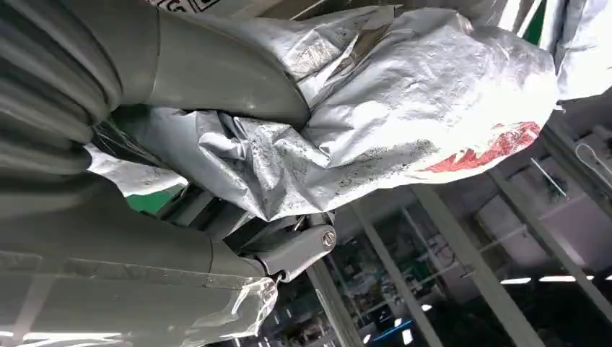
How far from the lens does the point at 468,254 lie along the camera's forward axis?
2921mm

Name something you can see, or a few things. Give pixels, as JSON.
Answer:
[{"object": "wrinkled bag", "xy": [404, 108]}]

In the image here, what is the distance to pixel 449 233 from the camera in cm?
303.1
